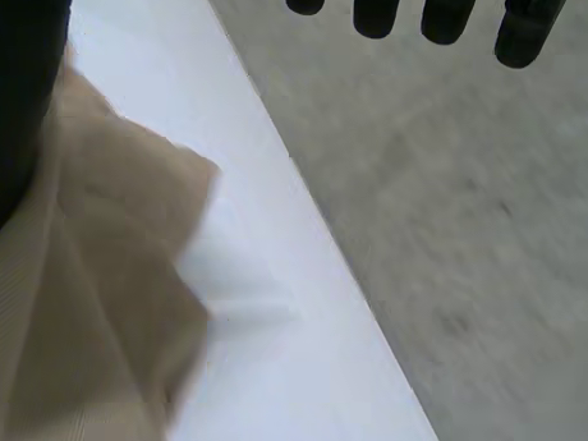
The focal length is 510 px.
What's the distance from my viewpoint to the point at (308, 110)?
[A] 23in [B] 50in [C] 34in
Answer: A
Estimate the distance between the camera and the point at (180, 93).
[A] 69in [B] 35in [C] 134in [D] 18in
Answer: D
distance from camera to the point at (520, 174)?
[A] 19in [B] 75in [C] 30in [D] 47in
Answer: A
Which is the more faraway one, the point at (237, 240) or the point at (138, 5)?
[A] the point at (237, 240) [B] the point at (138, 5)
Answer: B
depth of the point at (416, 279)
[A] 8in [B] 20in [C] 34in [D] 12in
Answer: B
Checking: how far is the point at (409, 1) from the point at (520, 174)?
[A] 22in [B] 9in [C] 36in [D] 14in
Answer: B
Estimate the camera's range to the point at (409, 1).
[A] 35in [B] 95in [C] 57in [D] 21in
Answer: D
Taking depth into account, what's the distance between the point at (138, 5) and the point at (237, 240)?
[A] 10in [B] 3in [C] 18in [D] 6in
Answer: A
